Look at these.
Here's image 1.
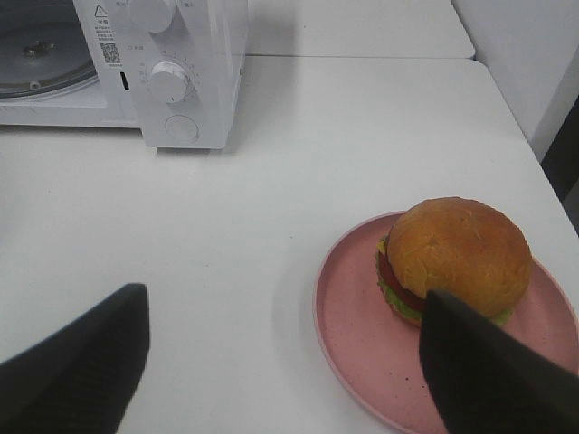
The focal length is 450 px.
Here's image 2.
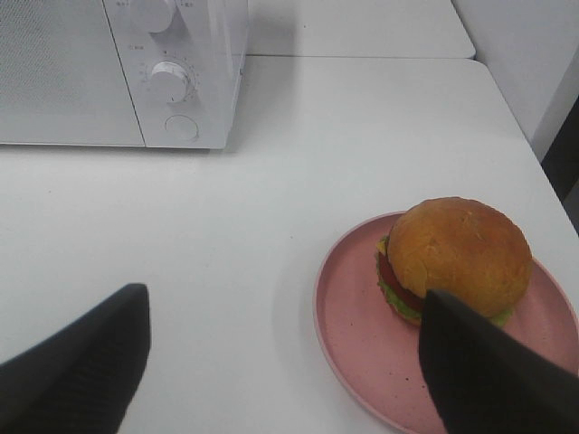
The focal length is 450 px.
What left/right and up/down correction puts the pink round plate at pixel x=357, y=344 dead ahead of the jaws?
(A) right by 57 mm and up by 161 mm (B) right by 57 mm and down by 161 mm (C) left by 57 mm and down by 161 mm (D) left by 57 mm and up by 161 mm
B
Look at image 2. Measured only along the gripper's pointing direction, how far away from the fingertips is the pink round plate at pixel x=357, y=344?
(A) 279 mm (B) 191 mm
B
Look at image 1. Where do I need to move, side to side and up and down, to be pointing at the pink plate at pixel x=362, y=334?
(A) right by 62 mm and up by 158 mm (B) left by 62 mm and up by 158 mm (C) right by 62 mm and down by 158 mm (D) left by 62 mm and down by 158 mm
C
